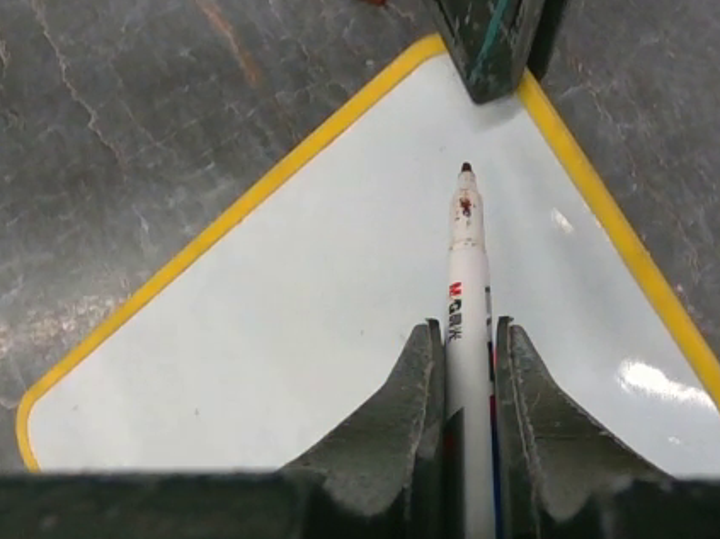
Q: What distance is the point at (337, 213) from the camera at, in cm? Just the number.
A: 24.1
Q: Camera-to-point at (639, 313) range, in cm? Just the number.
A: 19.5
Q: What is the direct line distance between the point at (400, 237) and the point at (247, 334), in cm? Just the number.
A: 7.3
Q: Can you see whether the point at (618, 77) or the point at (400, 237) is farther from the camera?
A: point at (618, 77)
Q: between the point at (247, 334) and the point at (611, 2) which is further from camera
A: point at (611, 2)
